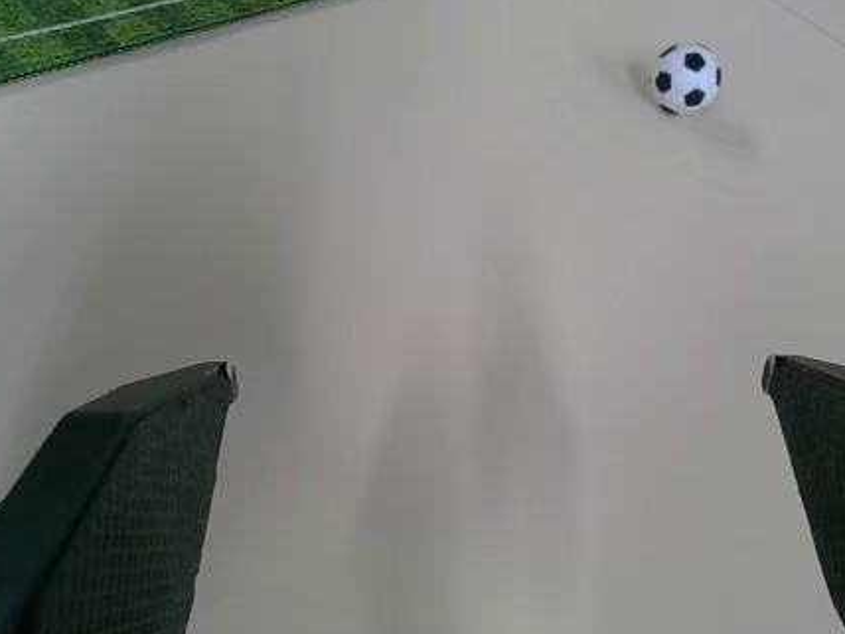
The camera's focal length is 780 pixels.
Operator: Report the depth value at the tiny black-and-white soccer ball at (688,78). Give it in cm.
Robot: About 26.3 centimetres.
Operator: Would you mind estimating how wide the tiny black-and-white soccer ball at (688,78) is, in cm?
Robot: About 2.4 centimetres across.
